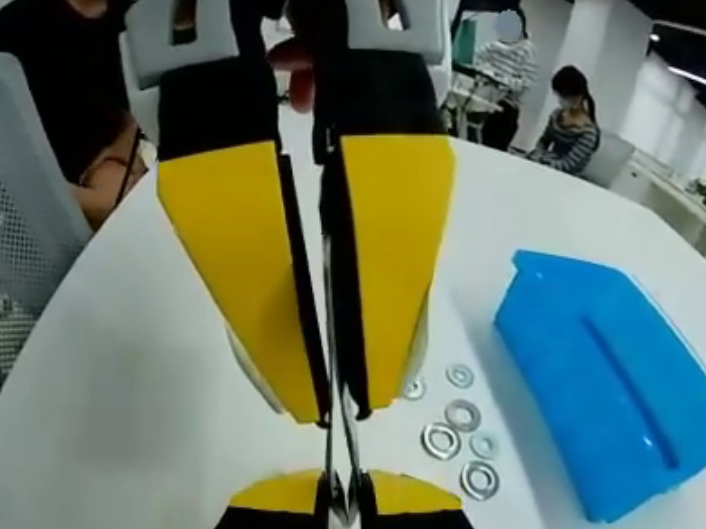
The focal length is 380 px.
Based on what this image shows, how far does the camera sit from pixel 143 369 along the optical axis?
0.511ft

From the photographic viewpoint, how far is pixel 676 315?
0.343 meters

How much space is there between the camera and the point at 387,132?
0.063m

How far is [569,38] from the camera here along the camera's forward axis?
320.4 centimetres

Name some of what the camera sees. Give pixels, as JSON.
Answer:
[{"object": "blue container", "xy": [614, 383]}]

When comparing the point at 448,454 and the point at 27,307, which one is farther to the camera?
the point at 27,307

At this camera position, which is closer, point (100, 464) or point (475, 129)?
point (100, 464)

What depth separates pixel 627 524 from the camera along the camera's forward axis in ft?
0.409

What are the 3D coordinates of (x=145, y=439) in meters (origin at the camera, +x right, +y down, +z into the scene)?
(-0.086, 0.070, 0.128)

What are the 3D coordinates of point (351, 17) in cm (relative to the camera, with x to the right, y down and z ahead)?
(0.0, -5.4, 7.0)

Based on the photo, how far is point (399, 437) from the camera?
0.518ft

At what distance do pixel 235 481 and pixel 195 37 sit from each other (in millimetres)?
144

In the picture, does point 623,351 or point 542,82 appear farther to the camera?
point 542,82

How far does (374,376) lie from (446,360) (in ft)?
0.518

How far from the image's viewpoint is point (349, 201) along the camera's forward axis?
0.201ft

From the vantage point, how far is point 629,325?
23.2cm

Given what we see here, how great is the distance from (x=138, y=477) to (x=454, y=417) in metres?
0.147

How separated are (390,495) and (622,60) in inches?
181.29
